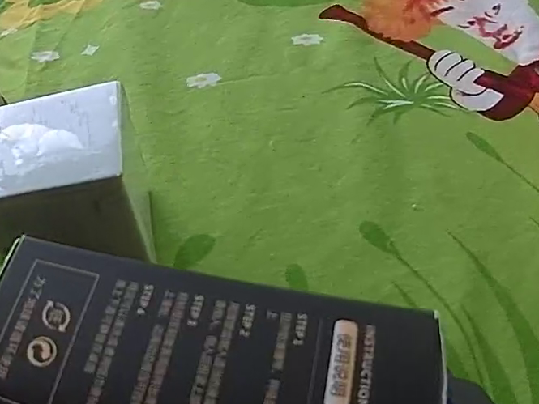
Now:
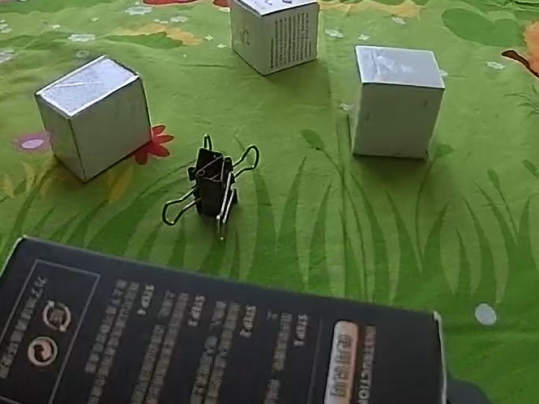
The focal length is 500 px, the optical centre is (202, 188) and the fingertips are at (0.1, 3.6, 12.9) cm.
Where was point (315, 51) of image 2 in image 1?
out of view
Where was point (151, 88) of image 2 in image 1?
out of view
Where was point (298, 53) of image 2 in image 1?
out of view
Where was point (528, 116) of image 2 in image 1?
[370, 123]
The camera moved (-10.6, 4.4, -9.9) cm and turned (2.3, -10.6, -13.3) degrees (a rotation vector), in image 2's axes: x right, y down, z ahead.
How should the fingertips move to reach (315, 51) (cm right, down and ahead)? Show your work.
Match in image 1: out of view, so can't triangulate
Depth by eye ≈ 29.8 cm
Right of the camera ≈ 7.1 cm
Down from the camera ≈ -8.5 cm
From the fingertips = (right, down, depth) − fingertips = (7.1, -8.5, 29.8) − (0.1, 3.6, 12.9) = (7.0, -12.1, 16.9) cm
Between the fingers? no
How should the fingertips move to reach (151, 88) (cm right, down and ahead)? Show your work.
Match in image 1: out of view, so can't triangulate
Depth by eye ≈ 28.9 cm
Right of the camera = (x − centre x) × depth / focal length = (151 − 202) × 28.9 / 500 = -2.9 cm
Down from the camera = (y − centre y) × depth / focal length = (88 − 188) × 28.9 / 500 = -5.8 cm
From the fingertips = (right, down, depth) − fingertips = (-2.9, -5.8, 28.9) − (0.1, 3.6, 12.9) = (-3.0, -9.4, 16.0) cm
Between the fingers? no
